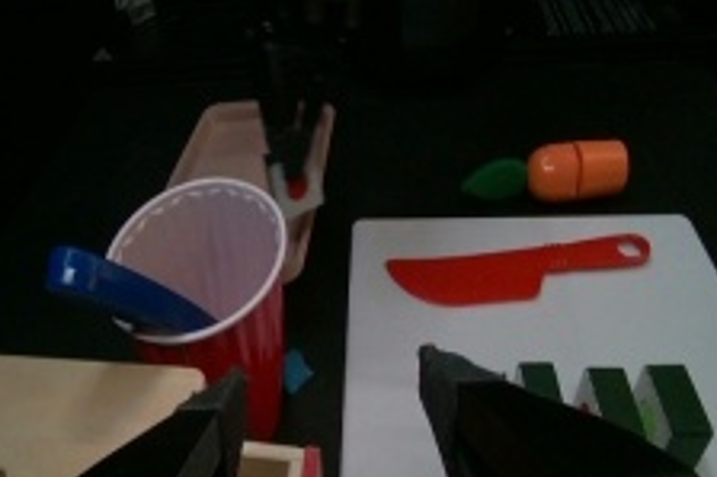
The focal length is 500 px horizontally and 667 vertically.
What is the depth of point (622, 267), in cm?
34.1
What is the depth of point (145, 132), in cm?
50.6
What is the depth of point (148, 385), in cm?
20.1
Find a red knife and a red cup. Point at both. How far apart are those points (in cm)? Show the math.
Red knife: pixel (513, 273), depth: about 34.7 cm
Red cup: pixel (216, 241), depth: about 29.0 cm
Offset across the image: about 19.7 cm
Depth offset = 34.7 - 29.0 = 5.7 cm
Distance = sqrt(offset across the image^2 + depth offset^2) = sqrt(19.7^2 + 5.7^2) = 20.5 cm
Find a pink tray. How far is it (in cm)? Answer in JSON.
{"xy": [228, 142], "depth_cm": 48.1}
